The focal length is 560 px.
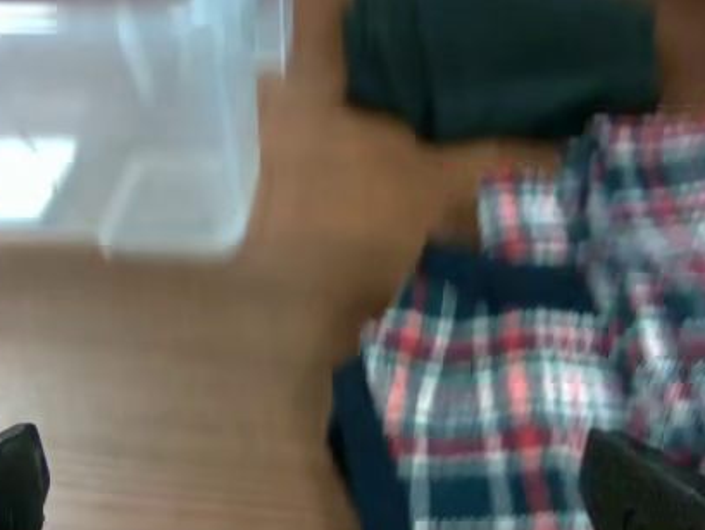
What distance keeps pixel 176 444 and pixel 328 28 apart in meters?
0.33

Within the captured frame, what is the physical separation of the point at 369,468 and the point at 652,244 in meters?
0.15

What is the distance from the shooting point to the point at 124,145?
22.1cm

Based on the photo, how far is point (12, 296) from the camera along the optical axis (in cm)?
26.9

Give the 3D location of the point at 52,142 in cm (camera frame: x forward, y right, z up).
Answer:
(22.1, -12.3, 5.0)

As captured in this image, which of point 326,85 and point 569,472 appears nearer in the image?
point 569,472

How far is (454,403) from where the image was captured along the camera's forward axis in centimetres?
21.0

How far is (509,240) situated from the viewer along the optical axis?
25.8 cm

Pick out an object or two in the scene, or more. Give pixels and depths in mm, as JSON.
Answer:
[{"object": "folded plaid garment", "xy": [643, 321], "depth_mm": 213}, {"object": "container", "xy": [23, 97], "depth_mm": 200}]

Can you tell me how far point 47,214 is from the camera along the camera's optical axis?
27.0 cm

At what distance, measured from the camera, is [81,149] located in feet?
0.73

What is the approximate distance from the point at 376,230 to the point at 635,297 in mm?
126

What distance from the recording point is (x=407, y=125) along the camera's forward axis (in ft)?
1.13

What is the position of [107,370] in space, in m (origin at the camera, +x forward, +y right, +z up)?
(0.244, -0.109, -0.047)

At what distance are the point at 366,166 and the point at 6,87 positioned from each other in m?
0.19

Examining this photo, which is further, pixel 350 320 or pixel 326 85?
pixel 326 85

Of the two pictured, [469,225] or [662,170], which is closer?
[662,170]

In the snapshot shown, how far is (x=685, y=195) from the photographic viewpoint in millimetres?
259
